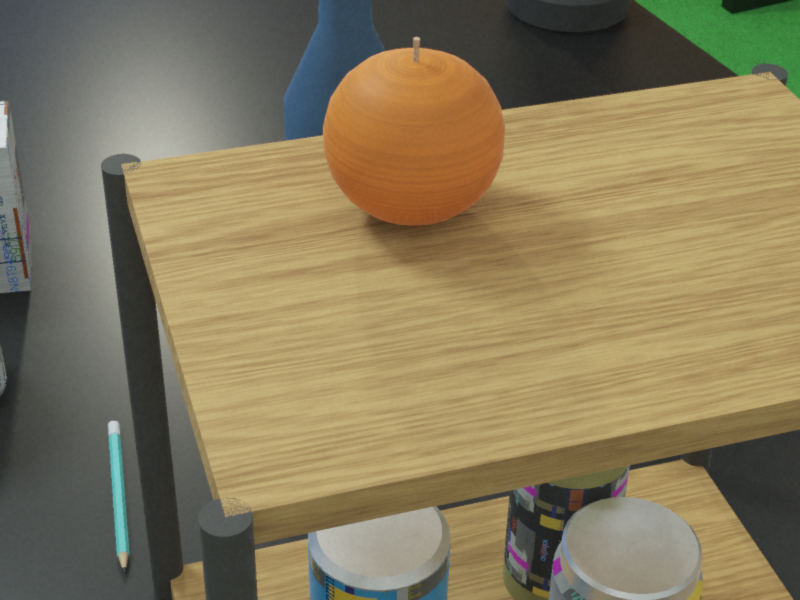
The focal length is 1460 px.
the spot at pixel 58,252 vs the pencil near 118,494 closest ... the pencil near 118,494
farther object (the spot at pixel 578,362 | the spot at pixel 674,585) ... the spot at pixel 674,585
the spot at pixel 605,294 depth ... 0.580 meters
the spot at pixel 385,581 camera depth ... 0.647 meters
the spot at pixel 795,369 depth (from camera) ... 0.545 meters
